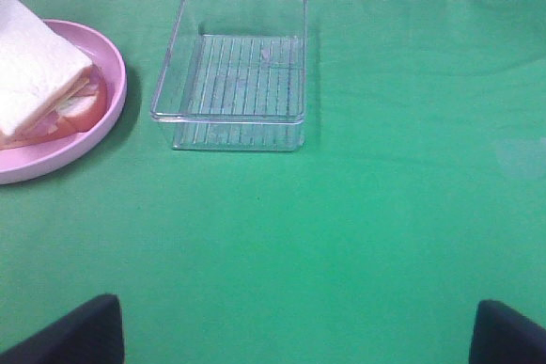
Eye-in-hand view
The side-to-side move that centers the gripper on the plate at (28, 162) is 23 centimetres to the left.
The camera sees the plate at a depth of 42 centimetres.
